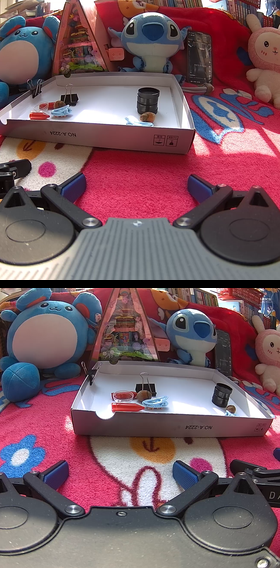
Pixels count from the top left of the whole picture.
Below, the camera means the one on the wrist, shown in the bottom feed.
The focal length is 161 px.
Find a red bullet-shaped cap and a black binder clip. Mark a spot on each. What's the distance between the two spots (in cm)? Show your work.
Red bullet-shaped cap: at (127, 407), depth ≈ 22.2 cm
Black binder clip: at (145, 387), depth ≈ 26.5 cm
Offset in the image plane ≈ 5.0 cm
Depth offset = 26.5 − 22.2 = 4.3 cm
Distance = √(offset in the image plane² + depth offset²) = √(5.0² + 4.3²) = 6.6 cm
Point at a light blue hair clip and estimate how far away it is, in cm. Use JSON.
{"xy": [156, 401], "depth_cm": 23.0}
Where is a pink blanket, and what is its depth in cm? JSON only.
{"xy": [84, 451], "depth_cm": 16.6}
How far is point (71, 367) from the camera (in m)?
0.340
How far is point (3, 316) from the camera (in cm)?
22.5
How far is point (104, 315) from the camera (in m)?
0.294
